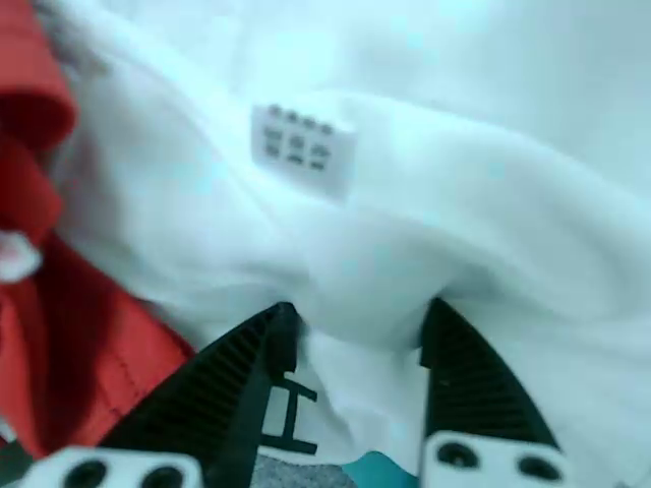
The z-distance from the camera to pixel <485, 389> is 9.3 centimeters.
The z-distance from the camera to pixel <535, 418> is 8.6 centimeters.
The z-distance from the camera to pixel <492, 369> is 9.8 centimeters.
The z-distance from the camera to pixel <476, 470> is 7.2 centimeters.
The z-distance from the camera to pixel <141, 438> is 8.4 centimeters.
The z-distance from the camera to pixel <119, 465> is 7.2 centimeters.
